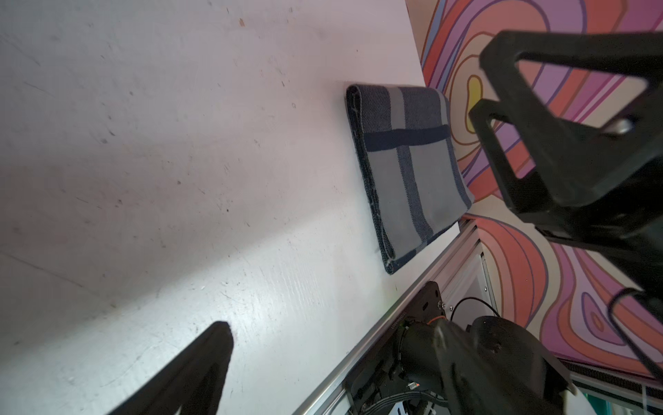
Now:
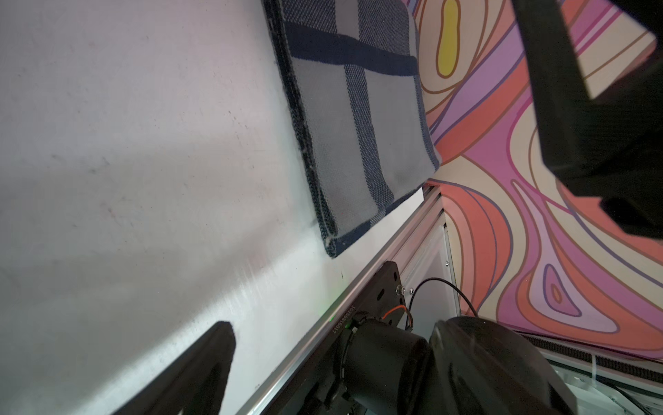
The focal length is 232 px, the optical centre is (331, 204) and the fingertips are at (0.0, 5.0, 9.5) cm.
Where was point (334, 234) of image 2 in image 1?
[392, 258]
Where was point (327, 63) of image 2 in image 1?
[386, 149]
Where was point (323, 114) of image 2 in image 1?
[384, 181]
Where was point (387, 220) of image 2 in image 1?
[428, 249]
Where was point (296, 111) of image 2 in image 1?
[367, 180]
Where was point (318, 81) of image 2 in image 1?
[381, 162]
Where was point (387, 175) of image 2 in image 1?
[428, 216]
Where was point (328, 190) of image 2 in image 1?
[388, 228]
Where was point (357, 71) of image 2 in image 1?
[404, 148]
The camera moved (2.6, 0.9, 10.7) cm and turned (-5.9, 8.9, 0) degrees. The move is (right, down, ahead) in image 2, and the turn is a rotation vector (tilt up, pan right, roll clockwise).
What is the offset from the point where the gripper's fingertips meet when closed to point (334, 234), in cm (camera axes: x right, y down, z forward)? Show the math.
Match in image 1: (392, 258)
Lens distortion: small
Corrected for the turn = (392, 258) rotated by (5.9, -8.9, 0) degrees = (354, 232)
Parallax in x = 354 − 334 = 20 px
Pixels from centre = 354 − 331 = 23 px
Depth = (focal length × move right − pixels from centre × move ahead) ÷ parallax = (232 × 2.6 − 23 × 10.7) ÷ 20 = (603.2 − 246.1) ÷ 20 = 357.1 ÷ 20 = 17.9 cm
Right of the camera = (x − centre x) × depth ÷ focal length = (334 − 331) × 17.9 ÷ 232 = 0.2 cm
Down from the camera = (y − centre y) × depth ÷ focal length = (234 − 204) × 17.9 ÷ 232 = 2.3 cm
Offset = (right, down, depth) − fingertips = (0.2, 2.3, 17.9) − (0.0, 5.0, 9.5) = (0.2, -2.7, 8.4) cm
Would the fingertips close on that exact spot? no
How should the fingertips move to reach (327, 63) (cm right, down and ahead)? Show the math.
Match in image 1: (386, 149)
Lens distortion: small
Corrected for the turn = (386, 149) rotated by (5.9, -8.9, 0) degrees = (350, 125)
Parallax in y = 125 − 63 = 62 px
Pixels from centre = 125 − 204 = -79 px
Depth = (focal length × move down − pixels from centre × move ahead) ÷ parallax = (232 × 0.9 − (-79) × 10.7) ÷ 62 = (208.8 − (-845.3)) ÷ 62 = 1054.1 ÷ 62 = 17.0 cm
Right of the camera ≈ -0.3 cm
Down from the camera ≈ -9.7 cm
Offset = (right, down, depth) − fingertips = (-0.3, -9.7, 17.0) − (0.0, 5.0, 9.5) = (-0.3, -14.7, 7.5) cm
Would the fingertips close on that exact spot? no
